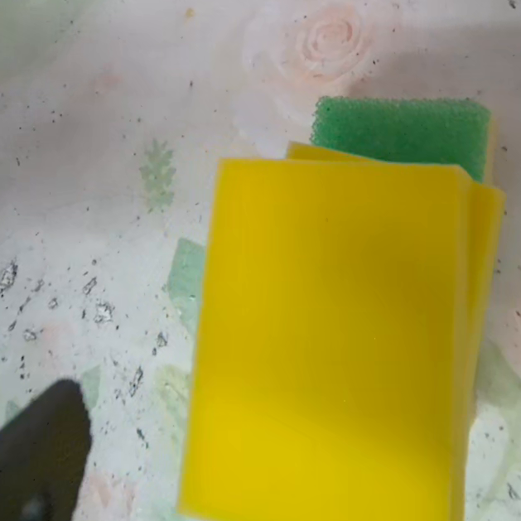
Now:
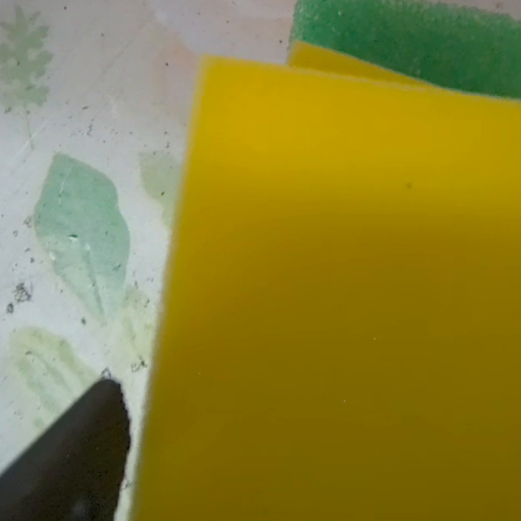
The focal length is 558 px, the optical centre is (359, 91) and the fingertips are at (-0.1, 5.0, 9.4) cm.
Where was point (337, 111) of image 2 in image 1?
[285, 177]
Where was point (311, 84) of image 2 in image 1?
[275, 168]
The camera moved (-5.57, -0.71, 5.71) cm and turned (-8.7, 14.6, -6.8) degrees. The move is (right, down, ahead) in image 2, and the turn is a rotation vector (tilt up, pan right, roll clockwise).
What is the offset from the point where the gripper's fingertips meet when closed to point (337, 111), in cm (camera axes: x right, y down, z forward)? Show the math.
Same point in image 1: (285, 177)
Lens distortion: small
Corrected for the turn = (285, 177) rotated by (8.7, -14.6, 6.8) degrees = (128, 76)
Shift in x = 128 - 337 = -209 px
Pixels from centre = 128 - 359 = -231 px
Depth = (focal length * move right - pixels from centre * move ahead) / shift = (558 * (-5.57) - (-231) * 5.71) / (-209) = (-3108.06 - (-1319.01)) / (-209) = -1789.05 / (-209) = 8.6 cm
Right of the camera = (x - centre x) * depth / focal length = (337 - 359) * 8.6 / 558 = -0.3 cm
Down from the camera = (y - centre y) * depth / focal length = (111 - 91) * 8.6 / 558 = 0.3 cm
Offset = (right, down, depth) - fingertips = (-0.3, 0.3, 8.6) - (-0.1, 5.0, 9.4) = (-0.2, -4.7, -0.8) cm
Between the fingers? no
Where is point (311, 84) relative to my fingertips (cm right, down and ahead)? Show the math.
Same point in image 1: (275, 168)
Lens distortion: small
Corrected for the turn = (275, 168) rotated by (8.7, -14.6, 6.8) degrees = (118, 65)
Shift in x = 118 - 311 = -193 px
Pixels from centre = 118 - 359 = -241 px
Depth = (focal length * move right - pixels from centre * move ahead) / shift = (558 * (-5.57) - (-241) * 5.71) / (-193) = (-3108.06 - (-1376.11)) / (-193) = -1731.95 / (-193) = 9.0 cm
Right of the camera = (x - centre x) * depth / focal length = (311 - 359) * 9.0 / 558 = -0.8 cm
Down from the camera = (y - centre y) * depth / focal length = (84 - 91) * 9.0 / 558 = -0.1 cm
Offset = (right, down, depth) - fingertips = (-0.8, -0.1, 9.0) - (-0.1, 5.0, 9.4) = (-0.7, -5.1, -0.4) cm
Between the fingers? no
